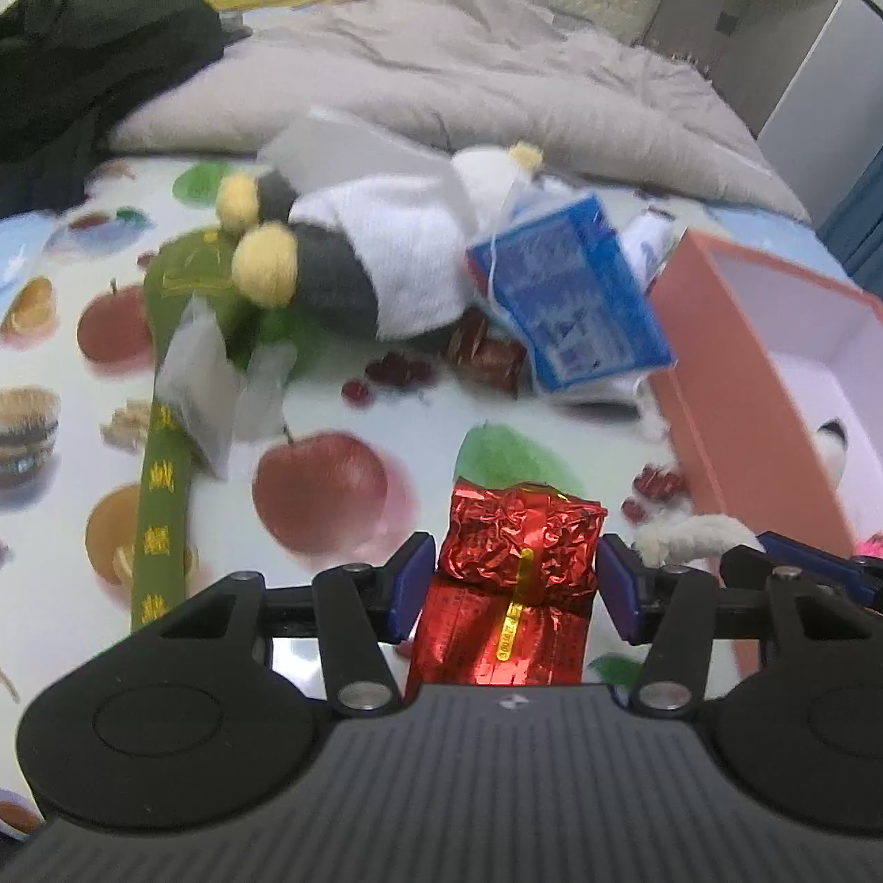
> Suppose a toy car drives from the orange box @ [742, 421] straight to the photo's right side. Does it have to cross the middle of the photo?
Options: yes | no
no
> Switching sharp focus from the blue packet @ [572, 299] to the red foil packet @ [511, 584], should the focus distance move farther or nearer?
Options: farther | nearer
nearer
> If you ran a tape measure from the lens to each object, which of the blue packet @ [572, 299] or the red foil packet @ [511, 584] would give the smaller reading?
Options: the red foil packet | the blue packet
the red foil packet
